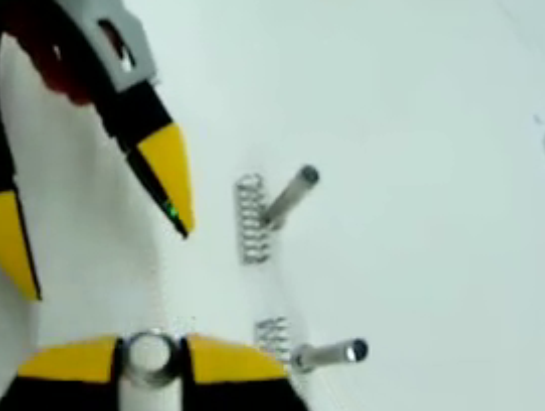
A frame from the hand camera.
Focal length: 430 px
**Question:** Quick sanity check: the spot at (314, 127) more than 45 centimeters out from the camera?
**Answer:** No

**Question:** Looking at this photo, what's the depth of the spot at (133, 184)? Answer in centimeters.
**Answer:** The spot at (133, 184) sits about 23.8 centimeters away.

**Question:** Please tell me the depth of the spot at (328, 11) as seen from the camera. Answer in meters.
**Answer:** Approximately 0.370 meters.

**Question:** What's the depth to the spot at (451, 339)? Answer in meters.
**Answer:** Its depth is about 0.269 meters.

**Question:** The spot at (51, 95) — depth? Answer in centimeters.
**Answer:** It's 24.2 centimeters away.

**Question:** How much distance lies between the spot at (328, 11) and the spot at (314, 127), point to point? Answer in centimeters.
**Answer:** Looks like 14.4 centimeters.

